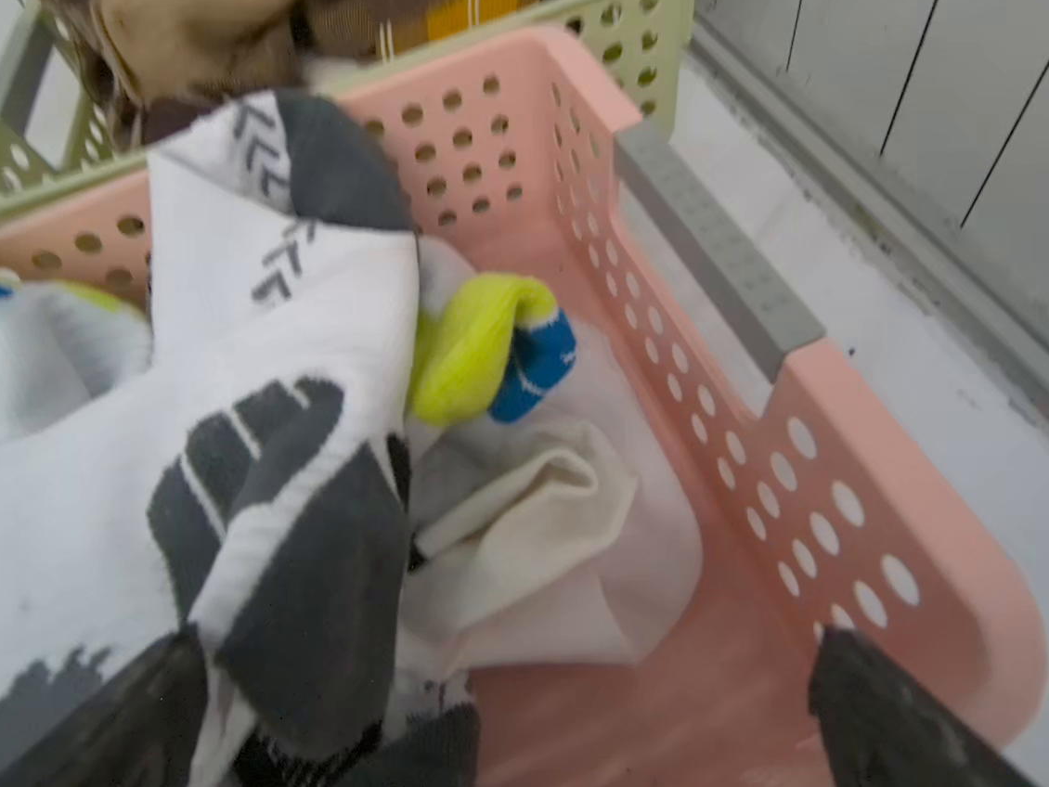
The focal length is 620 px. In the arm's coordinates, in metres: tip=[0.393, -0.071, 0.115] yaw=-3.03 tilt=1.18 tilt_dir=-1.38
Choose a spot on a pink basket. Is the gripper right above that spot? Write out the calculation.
Pink basket: at (657, 765)
Where the gripper would land: (571, 758)
Gap right in the image ≈ 0.022 m
Gap up in the image ≈ -0.001 m
Image right, in the arm's axes = (cos(yaw), sin(yaw)) = (cos(-3.03), sin(-3.03)) = (-0.994, -0.111)
Image up, in the arm's axes = (-sin(yaw), cos(yaw)) = (0.111, -0.994)
Move = gap right × image right + gap up × image up = 0.022 × (-0.994, -0.111) + (-0.001) × (0.111, -0.994) = (-0.022, -0.001) m
Target = tip + move = (0.393, -0.071) + (-0.022, -0.001) = (0.371, -0.072) m
Distance to move = √((-0.022)² + (-0.001)²) = 0.022 m
Lined up (within 0.02 m)? 0.022 ≥ 0.02, so no
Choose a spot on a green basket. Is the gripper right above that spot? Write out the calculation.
Green basket: at (627, 15)
Where the gripper would land: (571, 758)
Gap right in the image ≈ 0.041 m
Gap up in the image ≈ 0.205 m
Image right, in the arm's axes = (cos(yaw), sin(yaw)) = (cos(-3.03), sin(-3.03)) = (-0.994, -0.111)
Image up, in the arm's axes = (-sin(yaw), cos(yaw)) = (0.111, -0.994)
Move = gap right × image right + gap up × image up = 0.041 × (-0.994, -0.111) + 0.205 × (0.111, -0.994) = (-0.018, -0.208) m
Target = tip + move = (0.393, -0.071) + (-0.018, -0.208) = (0.375, -0.279) m
Distance to move = √((-0.018)² + (-0.208)²) = 0.209 m
Lined up (within 0.02 m)? 0.209 ≥ 0.02, so no
